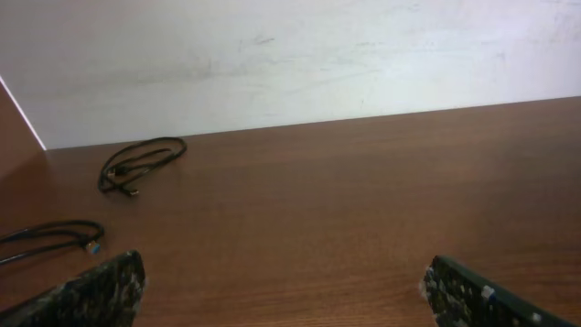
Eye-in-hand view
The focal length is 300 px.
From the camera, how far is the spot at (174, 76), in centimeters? 58.3 cm.
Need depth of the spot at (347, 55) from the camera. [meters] Maybe 0.563 m.
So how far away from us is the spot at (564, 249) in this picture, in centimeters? The camera is 29.1 cm from the spot at (564, 249).
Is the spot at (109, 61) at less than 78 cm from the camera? Yes.
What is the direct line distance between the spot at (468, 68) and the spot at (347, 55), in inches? I get 9.5 in.
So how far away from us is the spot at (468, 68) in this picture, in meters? Looks like 0.575 m.
